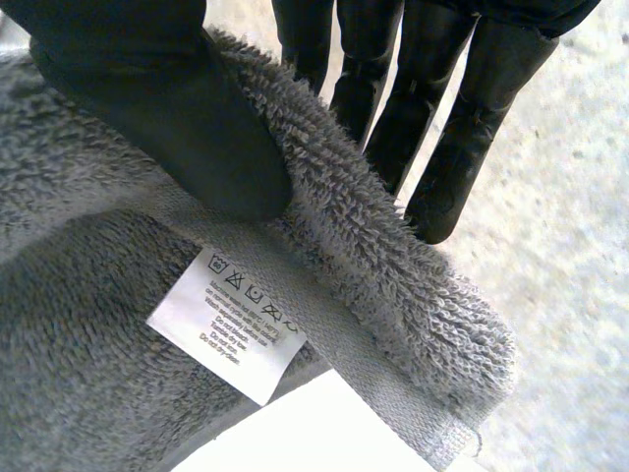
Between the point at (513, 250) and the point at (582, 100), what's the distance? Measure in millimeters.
roughly 215 millimeters
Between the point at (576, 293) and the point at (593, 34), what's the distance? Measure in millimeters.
roughly 341 millimeters
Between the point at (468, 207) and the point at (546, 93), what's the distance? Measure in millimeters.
roughly 181 millimeters
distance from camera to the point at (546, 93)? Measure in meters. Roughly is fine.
It's 0.52 meters away.
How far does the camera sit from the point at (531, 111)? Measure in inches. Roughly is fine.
That's 21 inches.
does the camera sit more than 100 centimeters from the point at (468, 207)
no
